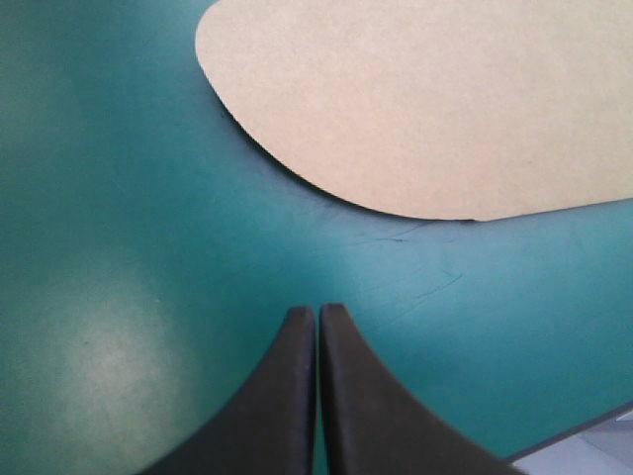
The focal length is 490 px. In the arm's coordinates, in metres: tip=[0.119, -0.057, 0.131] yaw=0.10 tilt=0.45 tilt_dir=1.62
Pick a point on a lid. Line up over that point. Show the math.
Lid: at (426, 99)
Spot straight below the gripper: (313, 312)
Error right in the picture ≈ 0.045 m
Error up in the picture ≈ 0.079 m
Picture right, in the arm's axes = (cos(yaw), sin(yaw)) = (cos(0.10), sin(0.10)) = (0.995, 0.100)
Picture up, in the arm's axes = (-sin(yaw), cos(yaw)) = (-0.100, 0.995)
Move = error right × picture right + error up × picture up = 0.045 × (0.995, 0.100) + 0.079 × (-0.100, 0.995) = (0.037, 0.083) m
New position = tip + move = (0.119, -0.057) + (0.037, 0.083) = (0.156, 0.026) m
Length of the move = √(0.037² + 0.083²) = 0.091 m
Lined up to begin with (within 0.02 m)? 0.091 ≥ 0.02, so no
